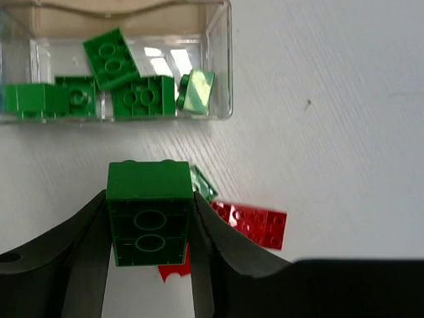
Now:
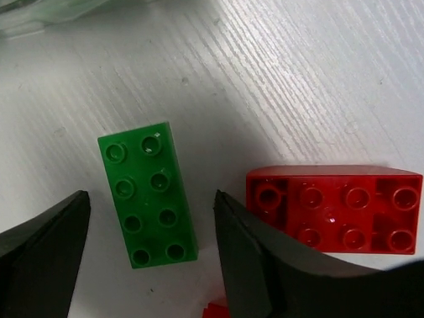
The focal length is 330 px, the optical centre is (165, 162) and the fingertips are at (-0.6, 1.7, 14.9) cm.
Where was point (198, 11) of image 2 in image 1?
[202, 129]
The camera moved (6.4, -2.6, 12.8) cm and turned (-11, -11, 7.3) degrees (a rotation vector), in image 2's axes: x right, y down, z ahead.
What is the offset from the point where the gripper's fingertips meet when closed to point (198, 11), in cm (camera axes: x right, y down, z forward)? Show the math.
In image 1: (202, 129)
Lens distortion: small
Corrected for the turn = (202, 129) rotated by (11, 11, -7.3) degrees = (262, 51)
Parallax in x = 262 - 198 = 64 px
Pixels from centre = 262 - 165 = 97 px
Depth = (focal length * move right - pixels from centre * move ahead) / parallax = (330 * 6.4 - 97 * 12.8) / 64 = (2112 - 1241.6) / 64 = 870.4 / 64 = 13.6 cm
Right of the camera = (x - centre x) * depth / focal length = (198 - 165) * 13.6 / 330 = 1.4 cm
Down from the camera = (y - centre y) * depth / focal length = (11 - 162) * 13.6 / 330 = -6.2 cm
Offset = (right, down, depth) - fingertips = (1.4, -6.2, 13.6) - (-0.6, 1.7, 14.9) = (2.0, -7.9, -1.3) cm
Between the fingers? no
